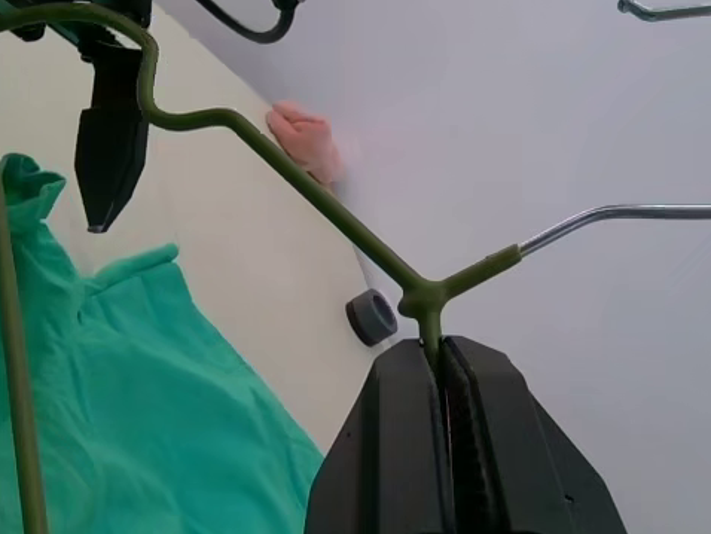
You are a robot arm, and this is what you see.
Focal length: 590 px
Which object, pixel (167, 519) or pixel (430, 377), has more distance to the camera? Pixel (167, 519) is deeper.
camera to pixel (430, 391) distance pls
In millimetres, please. I'd say 75 millimetres.
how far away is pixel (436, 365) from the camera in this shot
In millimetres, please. The camera is 92 millimetres from pixel (436, 365).
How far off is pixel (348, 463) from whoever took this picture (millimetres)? Maybe 68 millimetres.
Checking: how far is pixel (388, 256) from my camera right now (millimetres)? It's 108 millimetres away.
